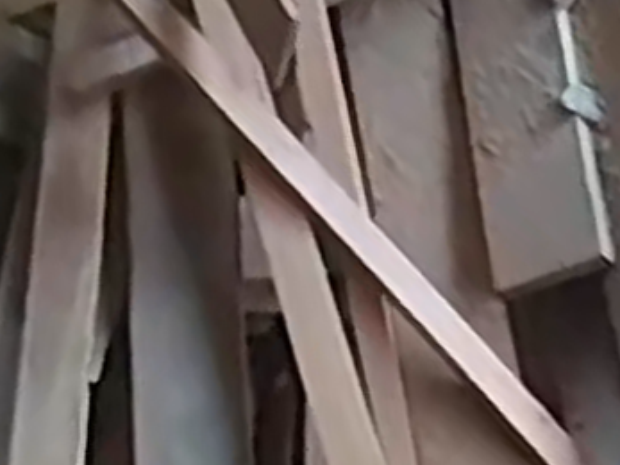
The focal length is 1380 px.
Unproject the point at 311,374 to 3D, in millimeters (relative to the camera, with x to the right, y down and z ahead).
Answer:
(2, 130, 1265)

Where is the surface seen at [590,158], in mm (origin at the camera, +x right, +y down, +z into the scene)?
(267, -70, 1308)

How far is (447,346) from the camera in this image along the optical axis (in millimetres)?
1277

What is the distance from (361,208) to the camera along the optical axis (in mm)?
1305

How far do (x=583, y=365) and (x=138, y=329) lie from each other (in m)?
0.425

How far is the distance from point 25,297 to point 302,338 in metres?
0.283

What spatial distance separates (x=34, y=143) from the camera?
147.5 cm

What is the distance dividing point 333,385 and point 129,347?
21.0cm

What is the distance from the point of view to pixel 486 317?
130.6 centimetres

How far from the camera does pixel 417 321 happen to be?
128.1 cm

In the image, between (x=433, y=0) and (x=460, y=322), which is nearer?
(x=460, y=322)

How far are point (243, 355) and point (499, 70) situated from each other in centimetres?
38.0

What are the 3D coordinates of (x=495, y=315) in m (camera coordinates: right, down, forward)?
(0.177, 0.079, 1.308)

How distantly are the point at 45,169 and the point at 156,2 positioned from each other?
22.6 centimetres

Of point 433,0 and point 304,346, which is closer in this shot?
point 304,346

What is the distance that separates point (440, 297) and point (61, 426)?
0.370 meters

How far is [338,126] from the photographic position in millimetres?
1331

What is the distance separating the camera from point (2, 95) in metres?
1.473

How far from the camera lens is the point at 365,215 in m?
1.296

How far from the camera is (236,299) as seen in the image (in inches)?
55.75
